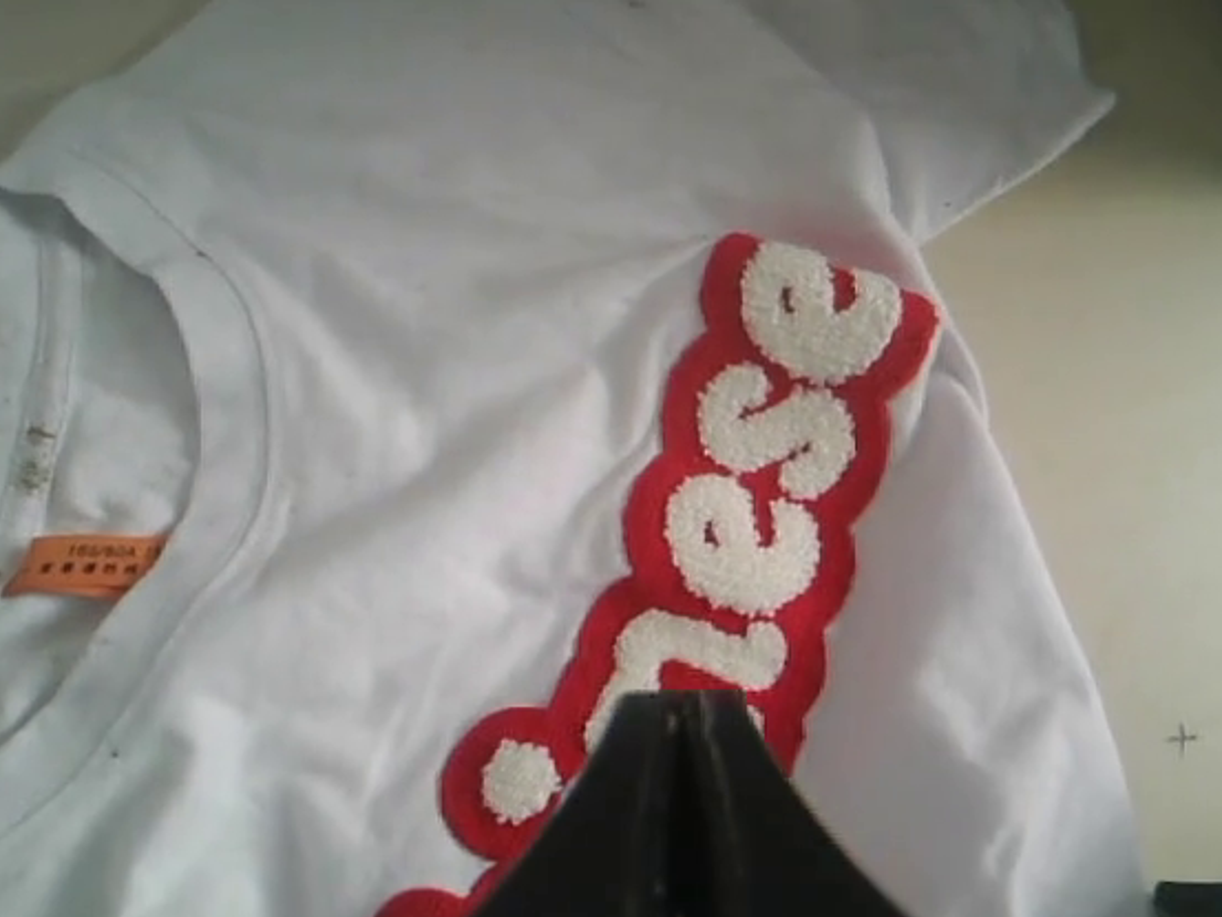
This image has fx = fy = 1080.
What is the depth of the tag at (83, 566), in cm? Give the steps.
Physical size ~ 1.5 cm
Opposite edges: (83, 535), (83, 595)
Apparent size = 595 - 535 = 60 px
Depth = focal length * physical size / apparent size = 1080 * 1.5 / 60 = 27.0 cm
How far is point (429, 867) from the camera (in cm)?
27.1
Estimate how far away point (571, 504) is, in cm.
29.8
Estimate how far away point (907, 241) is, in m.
0.33
